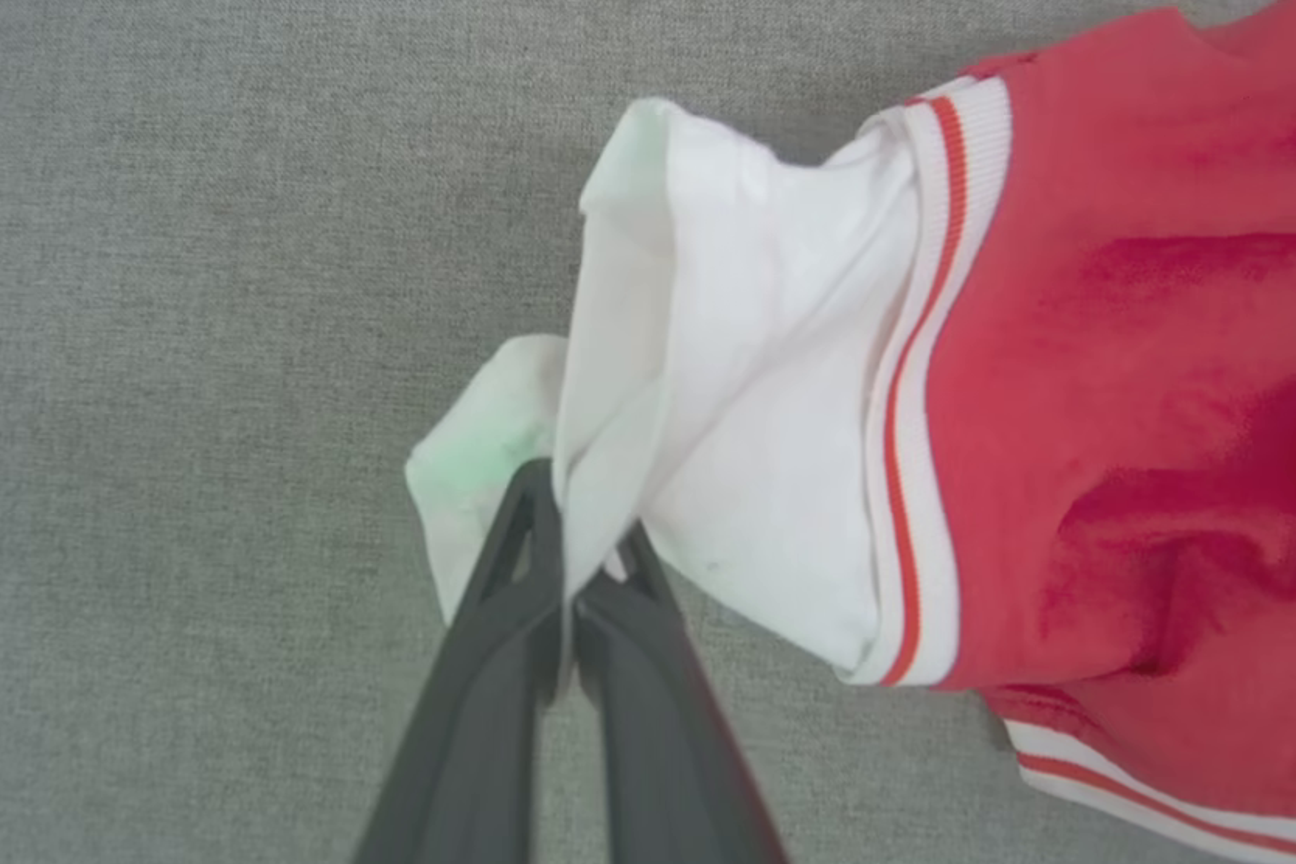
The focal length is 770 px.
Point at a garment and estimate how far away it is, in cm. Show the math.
Location: (1198, 510)
Endpoints: (1059, 44), (1059, 794)
Span in the image = 794 - 44 = 750 px
True span ≈ 15.6 cm
Distance from the camera = focal length · true span / span in the image = 770 · 15.6 / 750 = 16.0 cm
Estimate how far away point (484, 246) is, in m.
0.185
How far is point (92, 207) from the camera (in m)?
0.187
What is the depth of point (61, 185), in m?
0.188
